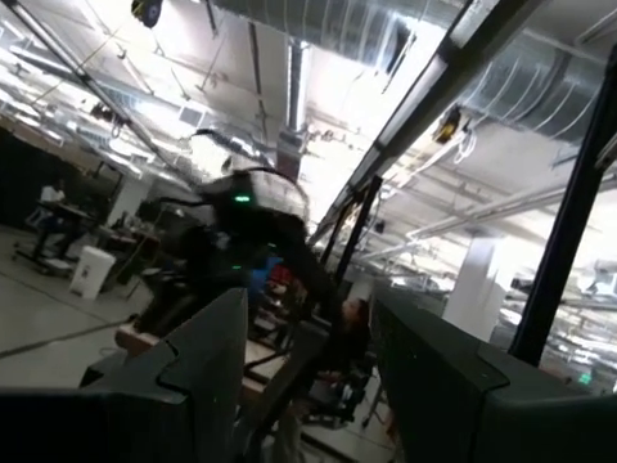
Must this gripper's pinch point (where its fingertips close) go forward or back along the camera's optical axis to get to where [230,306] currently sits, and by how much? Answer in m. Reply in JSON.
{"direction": "back", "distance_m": 0.021}

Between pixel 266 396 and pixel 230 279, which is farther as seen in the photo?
pixel 266 396

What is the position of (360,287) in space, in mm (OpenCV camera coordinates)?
(681, 744, 5601)

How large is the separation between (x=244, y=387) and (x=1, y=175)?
5.374 meters

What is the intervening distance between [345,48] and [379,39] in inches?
8.74

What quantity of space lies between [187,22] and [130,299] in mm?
3614

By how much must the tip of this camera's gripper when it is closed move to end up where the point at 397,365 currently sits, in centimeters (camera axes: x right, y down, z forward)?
(1.7, 0.8, -2.3)

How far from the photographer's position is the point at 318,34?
2.396 meters

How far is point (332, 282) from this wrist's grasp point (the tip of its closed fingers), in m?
0.619

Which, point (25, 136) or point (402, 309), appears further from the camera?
point (25, 136)

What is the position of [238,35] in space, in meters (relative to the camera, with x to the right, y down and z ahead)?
(-0.602, -1.678, 3.525)

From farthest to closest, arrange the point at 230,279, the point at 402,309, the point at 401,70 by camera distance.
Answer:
the point at 401,70 → the point at 230,279 → the point at 402,309

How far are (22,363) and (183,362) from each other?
348.5 cm

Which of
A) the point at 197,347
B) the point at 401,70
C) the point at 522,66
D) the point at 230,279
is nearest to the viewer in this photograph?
the point at 197,347

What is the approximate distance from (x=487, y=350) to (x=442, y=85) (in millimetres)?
1997

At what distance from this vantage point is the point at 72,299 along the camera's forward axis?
4.509 metres

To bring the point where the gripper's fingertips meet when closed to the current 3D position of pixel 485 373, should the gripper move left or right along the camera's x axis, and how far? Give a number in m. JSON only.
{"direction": "right", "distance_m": 0.025}

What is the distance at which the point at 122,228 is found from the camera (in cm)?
544.1

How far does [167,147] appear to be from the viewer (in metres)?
5.505

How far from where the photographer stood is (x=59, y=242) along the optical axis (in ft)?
17.412

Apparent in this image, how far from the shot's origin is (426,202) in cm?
500.1

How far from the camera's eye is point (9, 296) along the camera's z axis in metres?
3.827

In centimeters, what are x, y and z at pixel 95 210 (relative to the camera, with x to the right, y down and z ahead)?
(-287.9, -28.7, 541.1)

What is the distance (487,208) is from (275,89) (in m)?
2.485

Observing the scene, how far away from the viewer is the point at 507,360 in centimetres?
6.9

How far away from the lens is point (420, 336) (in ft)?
0.254

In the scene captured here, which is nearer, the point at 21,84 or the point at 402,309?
the point at 402,309
